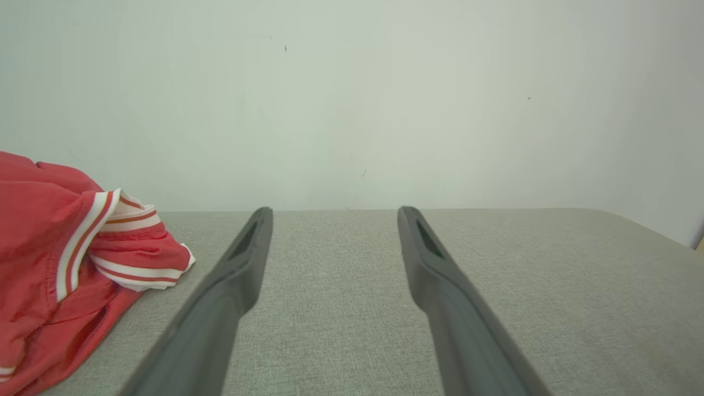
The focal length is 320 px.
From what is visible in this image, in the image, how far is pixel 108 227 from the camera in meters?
0.243

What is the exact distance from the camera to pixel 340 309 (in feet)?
0.925

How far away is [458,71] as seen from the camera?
68.4 centimetres

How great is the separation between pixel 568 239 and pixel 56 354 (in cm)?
58.7

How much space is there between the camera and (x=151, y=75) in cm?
54.8

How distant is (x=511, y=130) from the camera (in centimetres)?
77.0

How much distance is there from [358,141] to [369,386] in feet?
1.751

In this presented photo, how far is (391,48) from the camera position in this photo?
0.633 m

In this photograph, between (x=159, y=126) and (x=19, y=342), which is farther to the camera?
(x=159, y=126)

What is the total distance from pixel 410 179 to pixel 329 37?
14.19 inches

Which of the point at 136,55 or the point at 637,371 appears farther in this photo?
the point at 136,55

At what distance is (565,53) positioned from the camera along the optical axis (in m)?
0.726

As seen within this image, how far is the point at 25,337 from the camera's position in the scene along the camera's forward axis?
0.181 meters

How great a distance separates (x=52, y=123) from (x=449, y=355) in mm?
770

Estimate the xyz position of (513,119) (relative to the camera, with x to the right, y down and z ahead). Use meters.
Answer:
(0.382, -0.187, 0.760)

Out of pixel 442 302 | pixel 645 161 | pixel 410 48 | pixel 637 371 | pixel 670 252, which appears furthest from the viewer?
pixel 645 161

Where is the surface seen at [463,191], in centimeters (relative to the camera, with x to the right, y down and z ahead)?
(27.6, -1.7, 80.5)

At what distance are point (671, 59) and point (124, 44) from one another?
1.257 metres

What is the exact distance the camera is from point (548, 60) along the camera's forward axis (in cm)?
72.2

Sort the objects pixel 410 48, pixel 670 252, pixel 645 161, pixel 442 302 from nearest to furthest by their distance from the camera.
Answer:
pixel 442 302 < pixel 670 252 < pixel 410 48 < pixel 645 161

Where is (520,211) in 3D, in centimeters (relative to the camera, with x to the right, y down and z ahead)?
(30.6, 2.4, 59.2)

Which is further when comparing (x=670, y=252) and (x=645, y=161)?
(x=645, y=161)

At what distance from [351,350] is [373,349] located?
0.058 ft
